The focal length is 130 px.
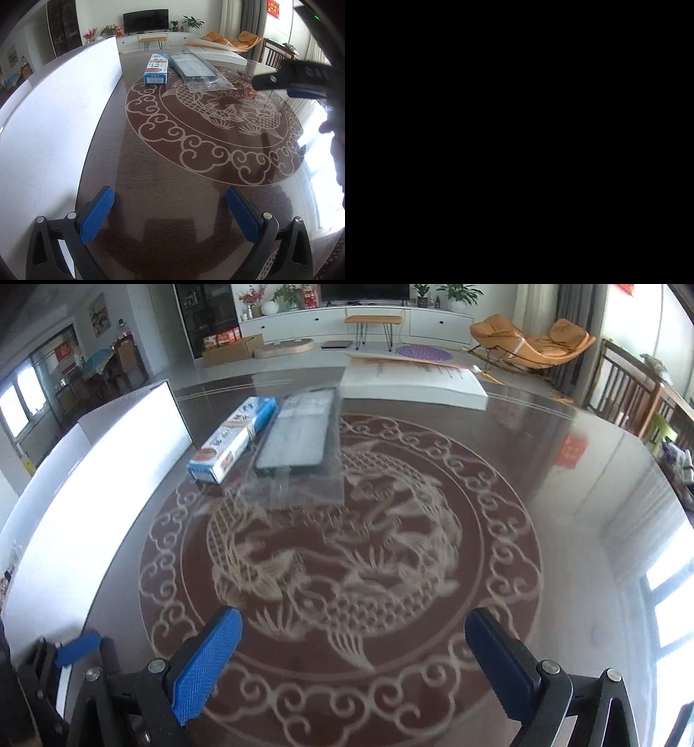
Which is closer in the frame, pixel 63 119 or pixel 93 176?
pixel 63 119

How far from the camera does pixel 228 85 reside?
0.22 metres

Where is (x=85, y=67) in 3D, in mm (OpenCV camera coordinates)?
(-102, -100, 116)

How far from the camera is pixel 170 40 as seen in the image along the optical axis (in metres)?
1.96

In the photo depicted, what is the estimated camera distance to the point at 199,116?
0.568ft

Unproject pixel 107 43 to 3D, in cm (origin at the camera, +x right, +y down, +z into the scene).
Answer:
(-10.6, -18.3, 15.5)

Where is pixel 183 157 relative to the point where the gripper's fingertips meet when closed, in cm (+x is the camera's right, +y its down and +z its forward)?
(1.5, -2.6, 0.6)

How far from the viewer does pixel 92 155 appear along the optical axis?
13.9cm

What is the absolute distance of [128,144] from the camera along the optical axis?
5.80 inches

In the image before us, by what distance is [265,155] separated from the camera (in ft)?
0.45

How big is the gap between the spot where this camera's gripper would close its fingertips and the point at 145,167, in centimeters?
2.9

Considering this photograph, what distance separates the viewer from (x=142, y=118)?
6.75 inches

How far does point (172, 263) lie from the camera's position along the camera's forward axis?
7.9cm

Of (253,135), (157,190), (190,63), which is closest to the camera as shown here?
(157,190)

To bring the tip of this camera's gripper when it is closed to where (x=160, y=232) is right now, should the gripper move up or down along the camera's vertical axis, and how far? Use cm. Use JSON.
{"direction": "down", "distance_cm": 3.4}

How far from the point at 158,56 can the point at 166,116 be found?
0.21 m

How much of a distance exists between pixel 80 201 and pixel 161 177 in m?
0.09

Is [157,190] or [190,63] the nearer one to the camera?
[157,190]

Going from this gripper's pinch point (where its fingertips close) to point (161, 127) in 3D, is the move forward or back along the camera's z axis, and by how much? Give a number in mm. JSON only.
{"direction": "forward", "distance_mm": 31}

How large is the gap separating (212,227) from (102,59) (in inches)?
10.14

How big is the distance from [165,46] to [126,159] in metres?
2.80

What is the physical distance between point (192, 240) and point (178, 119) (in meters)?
0.14

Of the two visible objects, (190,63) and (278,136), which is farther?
(190,63)

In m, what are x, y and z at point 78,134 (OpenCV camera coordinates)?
(-0.098, -0.016, 0.120)

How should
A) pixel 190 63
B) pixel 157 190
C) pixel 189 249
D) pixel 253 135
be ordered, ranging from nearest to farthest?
pixel 189 249 < pixel 157 190 < pixel 253 135 < pixel 190 63

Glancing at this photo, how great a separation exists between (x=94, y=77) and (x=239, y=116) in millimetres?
219

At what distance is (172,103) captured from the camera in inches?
7.50
